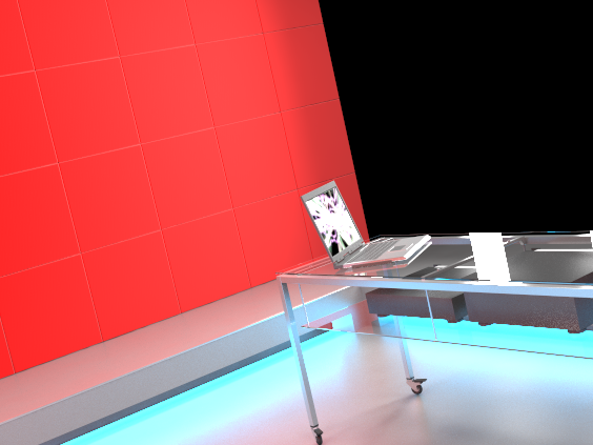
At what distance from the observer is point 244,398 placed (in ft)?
14.5

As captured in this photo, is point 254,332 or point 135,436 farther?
point 254,332

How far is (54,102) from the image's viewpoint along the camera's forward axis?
4.98 m

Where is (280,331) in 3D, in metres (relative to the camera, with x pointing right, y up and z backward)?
(-0.08, -0.56, -4.84)

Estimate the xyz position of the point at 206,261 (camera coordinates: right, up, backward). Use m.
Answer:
(-0.53, -0.23, -5.51)

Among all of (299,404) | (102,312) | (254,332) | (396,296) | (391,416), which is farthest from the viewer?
(102,312)

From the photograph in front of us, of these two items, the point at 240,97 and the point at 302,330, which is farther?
the point at 240,97

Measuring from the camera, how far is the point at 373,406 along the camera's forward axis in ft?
12.8

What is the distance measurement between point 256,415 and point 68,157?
5.98ft

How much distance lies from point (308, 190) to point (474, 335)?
3.15 m

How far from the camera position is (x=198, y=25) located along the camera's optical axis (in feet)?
18.1

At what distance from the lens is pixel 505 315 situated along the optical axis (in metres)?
2.87

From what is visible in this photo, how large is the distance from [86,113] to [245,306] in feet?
4.50

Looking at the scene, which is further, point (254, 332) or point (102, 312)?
point (102, 312)

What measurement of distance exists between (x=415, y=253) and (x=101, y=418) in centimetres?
178

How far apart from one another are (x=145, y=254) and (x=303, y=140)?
1.32m

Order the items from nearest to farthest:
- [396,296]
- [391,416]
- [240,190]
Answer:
[396,296], [391,416], [240,190]

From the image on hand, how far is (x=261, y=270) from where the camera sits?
18.8 ft

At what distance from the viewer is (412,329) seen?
10.2ft

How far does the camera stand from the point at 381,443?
3.49m

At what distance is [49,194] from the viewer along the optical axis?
4.96 m

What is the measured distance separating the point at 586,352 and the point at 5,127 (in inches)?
132

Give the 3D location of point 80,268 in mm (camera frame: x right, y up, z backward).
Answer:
(-1163, -248, -5050)
